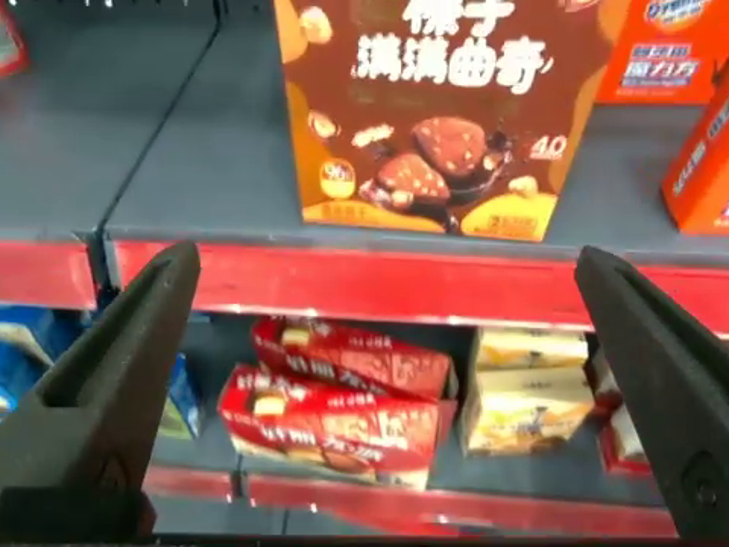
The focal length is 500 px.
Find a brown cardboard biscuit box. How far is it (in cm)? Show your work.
Position in the image: (441, 85)
Edge pixels: (290, 120), (585, 120)
Apparent size = 585 - 290 = 295 px
Real size ≈ 13.3 cm
Depth = focal length · real size / apparent size = 500 · 13.3 / 295 = 22.5 cm
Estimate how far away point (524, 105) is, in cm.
21.5
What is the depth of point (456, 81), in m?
0.21
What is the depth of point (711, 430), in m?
0.07
